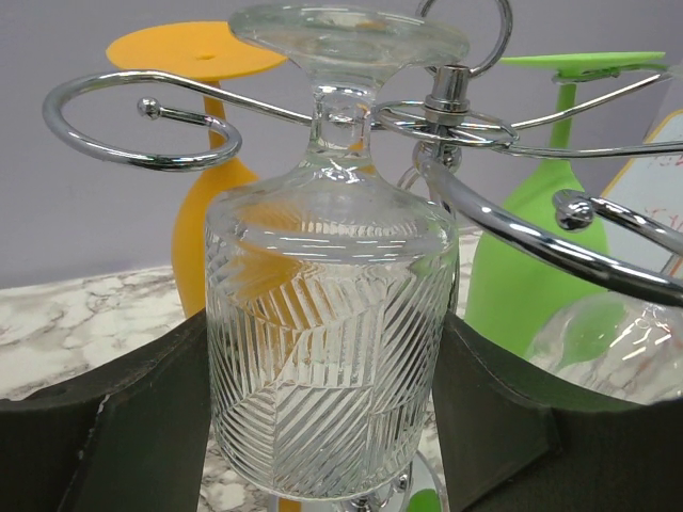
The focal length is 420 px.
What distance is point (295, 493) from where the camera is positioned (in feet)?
0.368

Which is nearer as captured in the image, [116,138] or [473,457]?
[473,457]

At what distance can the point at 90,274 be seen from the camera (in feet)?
1.886

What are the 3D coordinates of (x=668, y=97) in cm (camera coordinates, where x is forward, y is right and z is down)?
(76.2, 59.6, -30.2)

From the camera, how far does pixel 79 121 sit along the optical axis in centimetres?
47.1

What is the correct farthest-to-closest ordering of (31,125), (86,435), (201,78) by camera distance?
(31,125), (201,78), (86,435)

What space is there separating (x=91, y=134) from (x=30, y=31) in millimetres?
109

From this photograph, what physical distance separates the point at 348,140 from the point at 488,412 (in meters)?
0.070

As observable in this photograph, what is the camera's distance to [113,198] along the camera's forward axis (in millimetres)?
533

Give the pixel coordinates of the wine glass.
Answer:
(331, 352)

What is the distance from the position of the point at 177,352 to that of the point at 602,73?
0.212 meters

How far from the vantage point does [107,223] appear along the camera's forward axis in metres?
0.548

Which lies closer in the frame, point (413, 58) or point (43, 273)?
point (413, 58)

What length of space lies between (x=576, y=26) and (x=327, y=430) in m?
0.738

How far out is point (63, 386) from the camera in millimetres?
79

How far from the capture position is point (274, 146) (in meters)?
0.567

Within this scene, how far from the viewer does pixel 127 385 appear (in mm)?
80

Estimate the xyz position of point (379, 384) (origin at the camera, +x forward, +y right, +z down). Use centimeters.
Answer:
(10.7, 0.9, 3.1)
